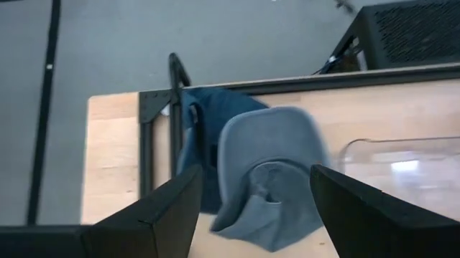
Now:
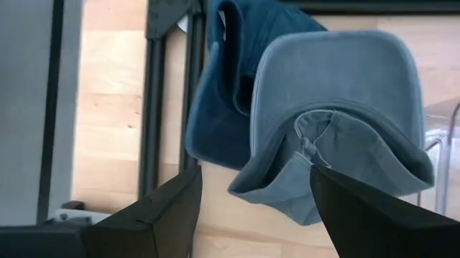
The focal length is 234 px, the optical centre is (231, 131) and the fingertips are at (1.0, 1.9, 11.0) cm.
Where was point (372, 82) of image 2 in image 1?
[296, 140]
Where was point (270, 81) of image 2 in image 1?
[231, 146]
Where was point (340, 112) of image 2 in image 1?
[281, 162]
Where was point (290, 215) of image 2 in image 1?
[259, 244]
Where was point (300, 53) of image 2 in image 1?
[248, 126]
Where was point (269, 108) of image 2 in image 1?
[232, 165]
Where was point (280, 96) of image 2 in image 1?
[239, 156]
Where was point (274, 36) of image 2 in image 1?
[229, 116]
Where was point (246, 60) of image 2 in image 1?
[212, 134]
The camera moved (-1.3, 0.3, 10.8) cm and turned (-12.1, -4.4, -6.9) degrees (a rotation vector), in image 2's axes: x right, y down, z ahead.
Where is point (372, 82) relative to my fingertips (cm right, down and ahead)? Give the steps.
Match in image 1: (296, 140)
Lens distortion: small
Without the rotation = (296, 140) rotated by (12.1, 4.4, 6.9) degrees = (318, 99)
Disparity in x = 318 - 372 = -54 px
Pixels from centre = 318 - 231 = 87 px
Depth = (focal length * move right - pixels from centre * move ahead) / disparity = (234 * (-1.3) - 87 * 10.8) / (-54) = (-304.2 - 939.6) / (-54) = -1243.8 / (-54) = 23.0 cm
Right of the camera ~ 14.0 cm
Down from the camera ~ -4.9 cm
From the fingertips = (right, down, depth) - fingertips = (14.0, -4.9, 23.0) - (1.0, 1.9, 11.0) = (13.0, -6.8, 12.0) cm
Is that point where the fingertips would close? no
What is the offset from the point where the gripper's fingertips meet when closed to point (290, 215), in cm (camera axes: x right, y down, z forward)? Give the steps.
Match in image 1: (259, 244)
Lens distortion: small
Without the rotation = (259, 244) rotated by (12.1, 4.4, 6.9) degrees = (265, 192)
Disparity in x = 265 - 290 = -25 px
Pixels from centre = 265 - 231 = 34 px
Depth = (focal length * move right - pixels from centre * move ahead) / disparity = (234 * (-1.3) - 34 * 10.8) / (-25) = (-304.2 - 367.2) / (-25) = -671.4 / (-25) = 26.9 cm
Right of the camera = (x - centre x) * depth / focal length = (290 - 231) * 26.9 / 234 = 6.8 cm
Down from the camera = (y - centre y) * depth / focal length = (215 - 131) * 26.9 / 234 = 9.7 cm
From the fingertips = (right, down, depth) - fingertips = (6.8, 9.7, 26.9) - (1.0, 1.9, 11.0) = (5.8, 7.8, 15.9) cm
Is that point where the fingertips would close? no
